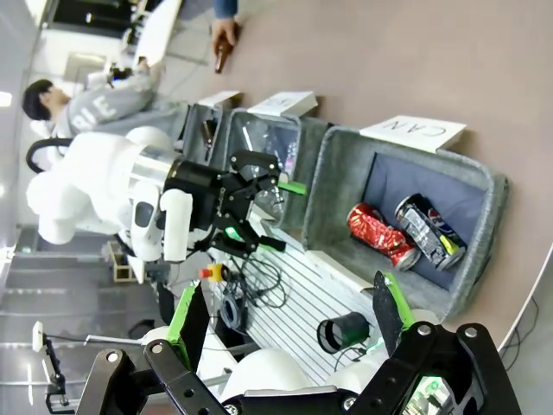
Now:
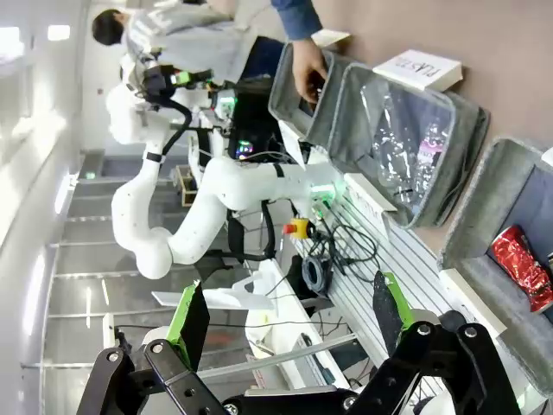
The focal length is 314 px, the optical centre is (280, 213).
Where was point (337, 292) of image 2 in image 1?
[253, 326]
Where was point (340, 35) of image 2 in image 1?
[232, 93]
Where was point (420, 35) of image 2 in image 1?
[289, 81]
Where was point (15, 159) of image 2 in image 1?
out of view
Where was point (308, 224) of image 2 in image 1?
[222, 267]
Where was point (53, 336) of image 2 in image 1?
out of view
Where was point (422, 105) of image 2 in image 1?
[290, 135]
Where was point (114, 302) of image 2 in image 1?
hidden
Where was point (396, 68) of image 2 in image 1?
[265, 106]
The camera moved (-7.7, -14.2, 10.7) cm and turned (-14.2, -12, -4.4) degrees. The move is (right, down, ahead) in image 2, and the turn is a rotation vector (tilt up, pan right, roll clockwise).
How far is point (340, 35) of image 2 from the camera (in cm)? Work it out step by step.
Same point in image 1: (232, 93)
Lens distortion: too large to triangulate
Depth: about 70.5 cm
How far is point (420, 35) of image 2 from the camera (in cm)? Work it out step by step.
Same point in image 1: (289, 81)
Lens distortion: too large to triangulate
Depth: about 50.6 cm
